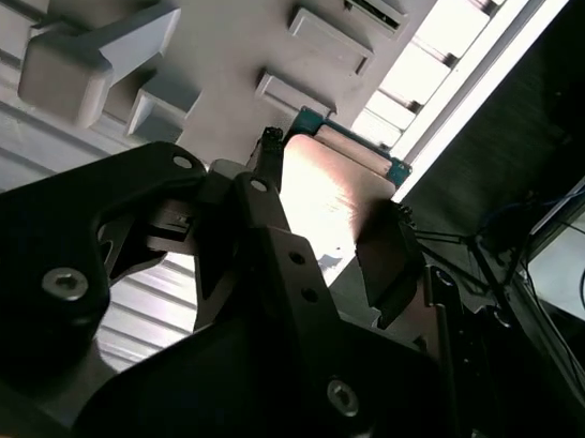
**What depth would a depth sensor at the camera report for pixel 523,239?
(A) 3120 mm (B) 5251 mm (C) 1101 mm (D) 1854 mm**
C

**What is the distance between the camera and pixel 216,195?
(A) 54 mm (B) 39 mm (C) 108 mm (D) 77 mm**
C

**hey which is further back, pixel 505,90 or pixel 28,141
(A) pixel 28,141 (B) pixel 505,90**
B

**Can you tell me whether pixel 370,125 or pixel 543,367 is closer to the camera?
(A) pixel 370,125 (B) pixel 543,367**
B

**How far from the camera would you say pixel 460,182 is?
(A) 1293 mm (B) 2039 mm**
A

